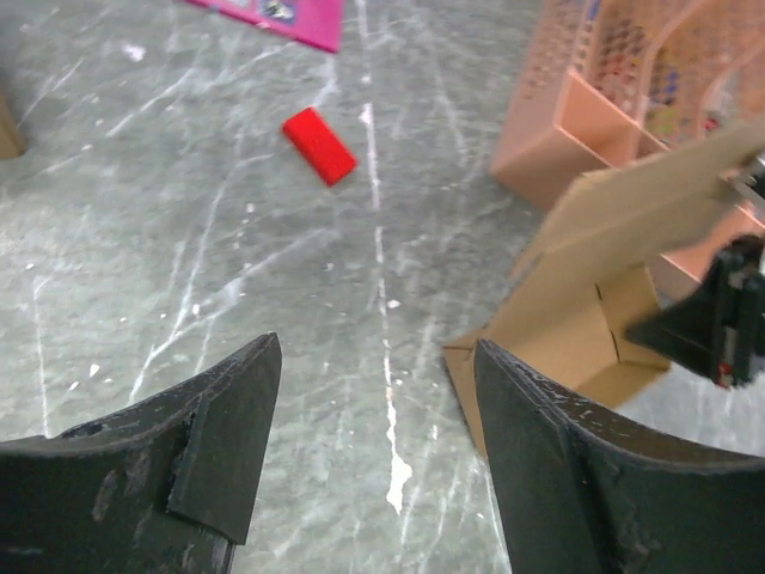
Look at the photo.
Q1. What's the biggest dimension of the red block at (306, 128)? Answer in cm. Roughly is fine.
A1. 6cm

Q2. How far are the red block at (306, 128) and the pink booklet at (312, 23) from each other? Answer in cm. Roughly is fine.
A2. 11cm

Q3. For this photo, is the box at (582, 275) or the pink booklet at (312, 23) closer to the camera?
A3. The box

Q4. depth from camera for the red block at (306, 128)
Answer in cm. Roughly is fine.
A4. 36cm

